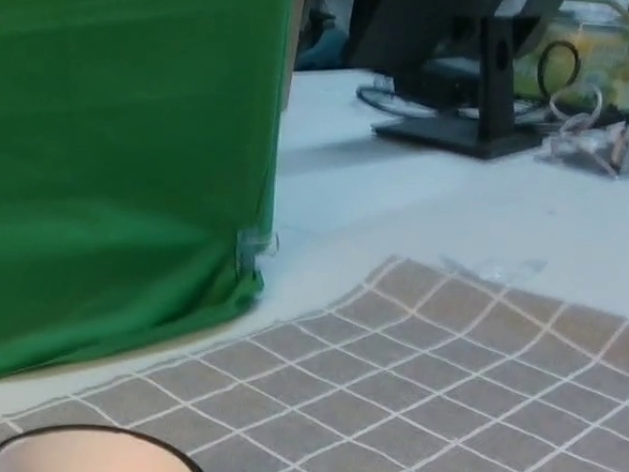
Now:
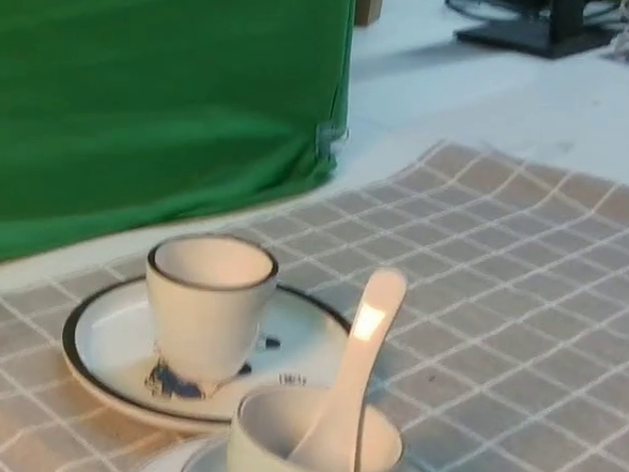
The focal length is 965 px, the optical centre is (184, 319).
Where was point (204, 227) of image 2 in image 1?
[84, 381]
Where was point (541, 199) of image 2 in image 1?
[532, 339]
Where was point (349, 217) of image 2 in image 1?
[287, 364]
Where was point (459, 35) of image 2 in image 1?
[378, 131]
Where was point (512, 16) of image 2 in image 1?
[429, 113]
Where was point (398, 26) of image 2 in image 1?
[309, 118]
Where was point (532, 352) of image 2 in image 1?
out of view
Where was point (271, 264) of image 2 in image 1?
out of view
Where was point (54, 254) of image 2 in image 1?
out of view
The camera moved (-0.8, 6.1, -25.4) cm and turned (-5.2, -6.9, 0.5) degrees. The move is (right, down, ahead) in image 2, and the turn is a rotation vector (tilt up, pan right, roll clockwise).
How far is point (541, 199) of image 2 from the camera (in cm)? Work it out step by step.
Match in image 1: (532, 339)
Lens distortion: small
With the camera's turn undone = (532, 339) rotated by (5.2, 6.9, -0.5) degrees = (671, 246)
Shift in x = 671 − 541 = 130 px
Pixels from centre = 671 − 184 = 487 px
Depth = (focal length × move right − pixels from centre × move ahead) ÷ shift = (965 × (-0.8) − 487 × (-25.4)) ÷ 130 = (-772 − (-12369.8)) ÷ 130 = 11597.8 ÷ 130 = 89.2 cm
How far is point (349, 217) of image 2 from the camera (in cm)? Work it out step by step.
Match in image 1: (287, 364)
Lens distortion: small
With the camera's turn undone = (287, 364) rotated by (5.2, 6.9, -0.5) degrees = (407, 275)
Shift in x = 407 − 349 = 58 px
Pixels from centre = 407 − 184 = 223 px
Depth = (focal length × move right − pixels from centre × move ahead) ÷ shift = (965 × (-0.8) − 223 × (-25.4)) ÷ 58 = (-772 − (-5664.2)) ÷ 58 = 4892.2 ÷ 58 = 84.3 cm
